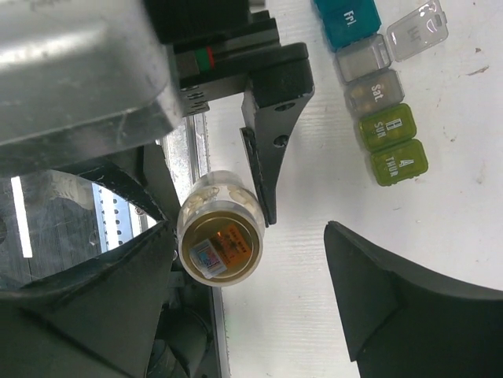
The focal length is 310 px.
depth of the containers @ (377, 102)	236 mm
left or right from the jaws to the containers	right
